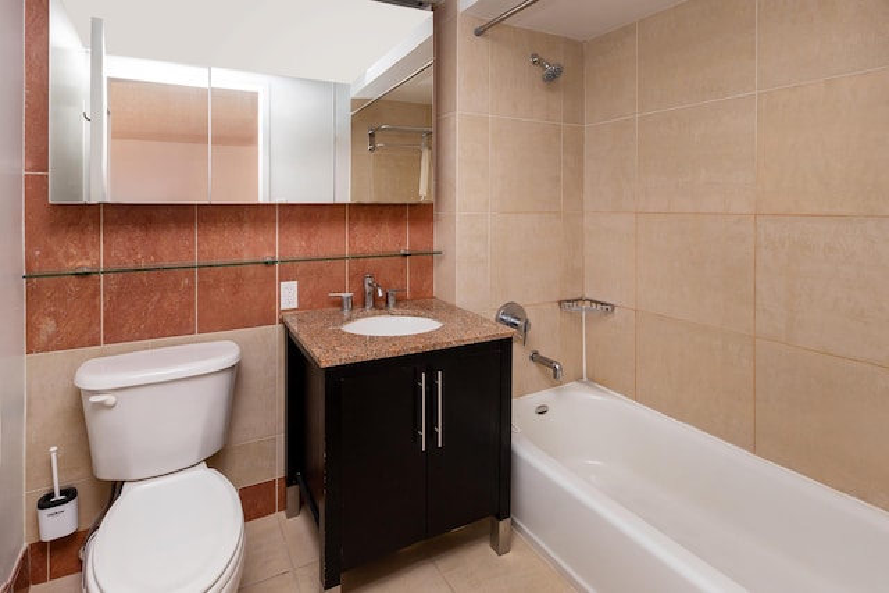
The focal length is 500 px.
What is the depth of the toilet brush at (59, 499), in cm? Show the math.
Edge pixels: (53, 445), (53, 541)
Real span parallel to the image plane ≈ 31.0 cm
Span in pixels = 541 − 445 = 96 px
Depth = focal length × real span / span in pixels = 500 × 31.0 / 96 = 161.5 cm
